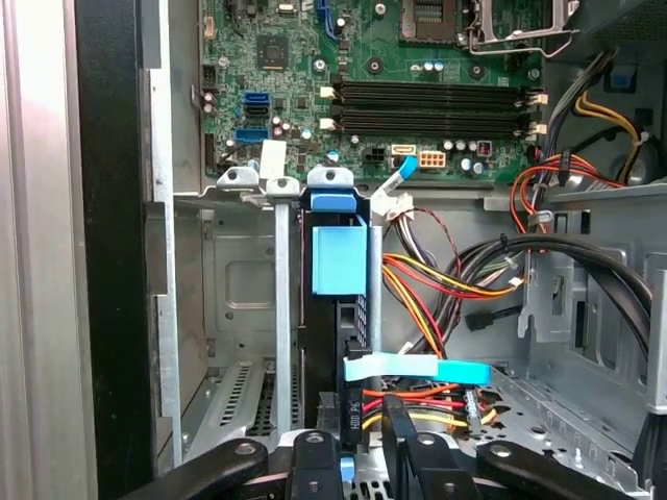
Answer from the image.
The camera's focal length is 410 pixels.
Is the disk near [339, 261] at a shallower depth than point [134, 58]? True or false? false
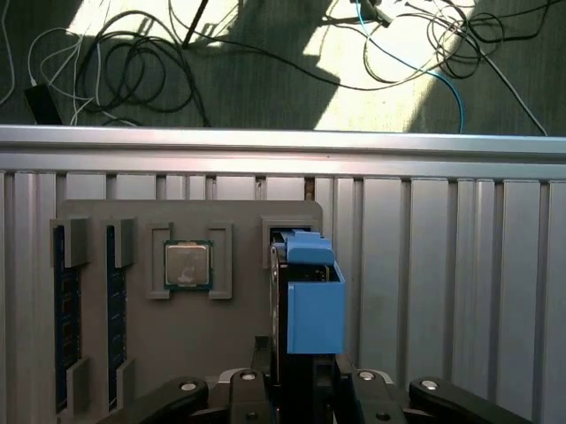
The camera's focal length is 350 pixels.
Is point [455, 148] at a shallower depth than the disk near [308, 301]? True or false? false
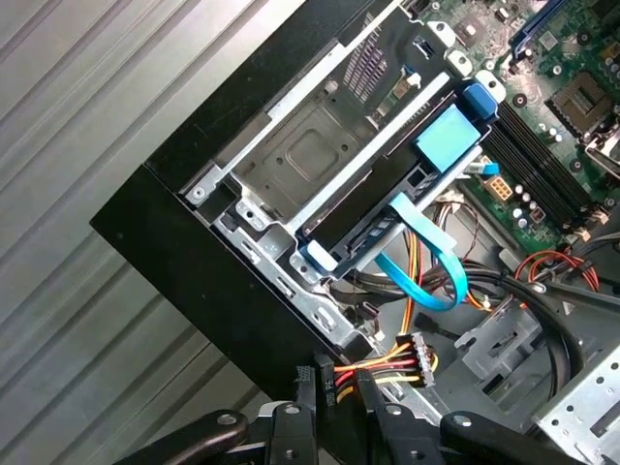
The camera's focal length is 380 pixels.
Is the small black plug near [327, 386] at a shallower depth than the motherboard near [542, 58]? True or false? true
